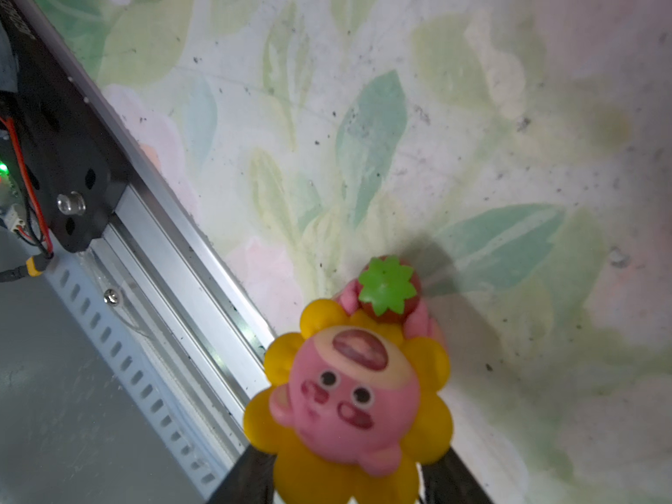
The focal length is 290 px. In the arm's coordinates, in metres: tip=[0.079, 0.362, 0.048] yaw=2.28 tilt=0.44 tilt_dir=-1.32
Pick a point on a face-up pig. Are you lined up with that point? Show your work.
Face-up pig: pixel (348, 400)
Going straight down, the gripper lands at: (376, 377)
Error right in the picture ≈ 0.008 m (as if seen from straight overhead; perspective puts the point's pixel left of the landing spot)
Error up in the picture ≈ 0.030 m (as if seen from straight overhead; perspective puts the point's pixel below the landing spot)
Picture right, in the arm's axes = (cos(yaw), sin(yaw)) = (cos(2.28), sin(2.28)) = (-0.651, 0.759)
Picture up, in the arm's axes = (-sin(yaw), cos(yaw)) = (-0.759, -0.651)
Move = error right × picture right + error up × picture up = 0.008 × (-0.651, 0.759) + 0.030 × (-0.759, -0.651) = (-0.028, -0.013) m
Goal = tip + move = (0.079, 0.362) + (-0.028, -0.013) = (0.051, 0.349) m
Length of the move = √((-0.028)² + (-0.013)²) = 0.031 m
Lined up (within 0.02 m)? 0.031 ≥ 0.02, so no
